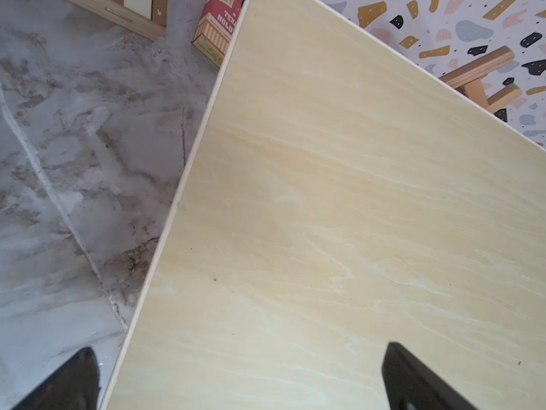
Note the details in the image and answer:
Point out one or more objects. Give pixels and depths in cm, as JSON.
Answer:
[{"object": "red box", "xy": [218, 23], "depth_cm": 33.5}]

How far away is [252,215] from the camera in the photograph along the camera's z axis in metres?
0.162

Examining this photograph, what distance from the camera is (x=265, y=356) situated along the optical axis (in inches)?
6.47

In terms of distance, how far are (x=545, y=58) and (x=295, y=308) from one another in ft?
2.212

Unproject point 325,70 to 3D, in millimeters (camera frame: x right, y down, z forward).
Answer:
(32, -79, 185)

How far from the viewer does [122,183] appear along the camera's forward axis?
0.866ft

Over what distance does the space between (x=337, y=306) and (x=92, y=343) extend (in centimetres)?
21.1

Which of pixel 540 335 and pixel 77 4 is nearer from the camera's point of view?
pixel 77 4

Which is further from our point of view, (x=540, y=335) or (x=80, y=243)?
(x=540, y=335)

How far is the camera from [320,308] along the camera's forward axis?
180 millimetres

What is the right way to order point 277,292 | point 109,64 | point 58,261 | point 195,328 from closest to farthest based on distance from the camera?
point 195,328, point 277,292, point 58,261, point 109,64

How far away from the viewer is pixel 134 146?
274 mm

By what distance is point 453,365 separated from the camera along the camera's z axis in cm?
22.4

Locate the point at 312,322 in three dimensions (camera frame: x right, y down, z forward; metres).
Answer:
(0.022, 0.065, 0.178)

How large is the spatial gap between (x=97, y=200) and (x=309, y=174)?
0.195m

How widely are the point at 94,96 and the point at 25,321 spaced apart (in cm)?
18.4

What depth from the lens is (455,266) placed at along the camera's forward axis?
0.227m

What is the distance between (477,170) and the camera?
0.785ft
